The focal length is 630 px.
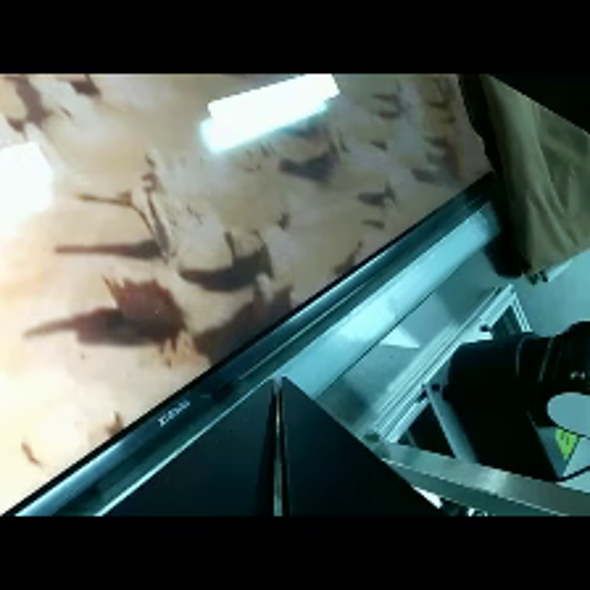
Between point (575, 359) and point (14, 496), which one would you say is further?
point (575, 359)

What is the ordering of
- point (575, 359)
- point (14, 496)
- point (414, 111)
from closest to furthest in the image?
1. point (14, 496)
2. point (575, 359)
3. point (414, 111)

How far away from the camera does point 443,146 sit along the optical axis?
0.773 metres

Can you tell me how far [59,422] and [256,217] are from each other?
23.9 centimetres

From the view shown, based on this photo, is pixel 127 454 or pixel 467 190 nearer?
pixel 127 454

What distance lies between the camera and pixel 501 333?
73.8 centimetres

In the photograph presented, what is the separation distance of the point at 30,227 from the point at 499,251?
60.2 centimetres

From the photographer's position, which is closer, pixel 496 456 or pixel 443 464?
pixel 443 464

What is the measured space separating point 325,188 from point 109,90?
0.227 meters

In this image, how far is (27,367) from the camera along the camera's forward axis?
0.382 metres

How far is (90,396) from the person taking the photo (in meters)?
0.407

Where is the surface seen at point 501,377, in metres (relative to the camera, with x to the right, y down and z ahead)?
(0.209, 0.067, 0.583)

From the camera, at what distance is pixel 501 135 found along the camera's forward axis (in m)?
0.794

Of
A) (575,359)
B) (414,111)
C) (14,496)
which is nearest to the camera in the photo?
(14,496)

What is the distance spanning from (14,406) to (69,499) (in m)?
0.065

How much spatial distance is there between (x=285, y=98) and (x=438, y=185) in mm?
247

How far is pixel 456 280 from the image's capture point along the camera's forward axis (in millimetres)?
725

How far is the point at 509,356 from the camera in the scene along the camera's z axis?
58.5cm

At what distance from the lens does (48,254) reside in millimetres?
404

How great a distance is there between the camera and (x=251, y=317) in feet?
1.685

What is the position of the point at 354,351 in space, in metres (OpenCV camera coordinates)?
(0.071, 0.042, 0.569)

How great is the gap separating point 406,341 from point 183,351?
10.33 inches

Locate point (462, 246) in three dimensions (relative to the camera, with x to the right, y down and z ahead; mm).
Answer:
(218, -69, 738)
